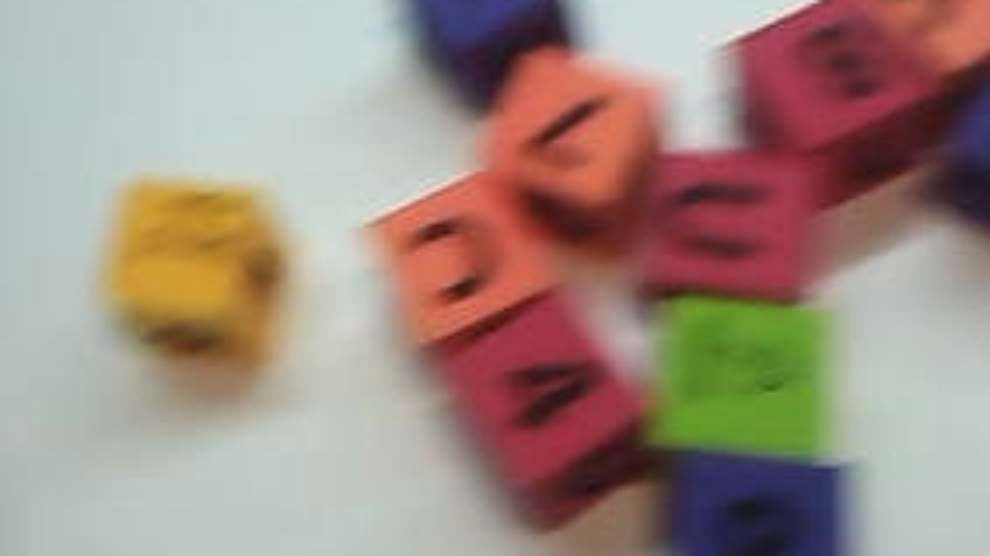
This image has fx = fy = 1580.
Q1. I need the width of the lime green block at (x=743, y=379).
A1. roughly 5cm

Q2. how far away is the lime green block at (x=743, y=379) from the camera in this shot
A2. Its depth is about 49cm.

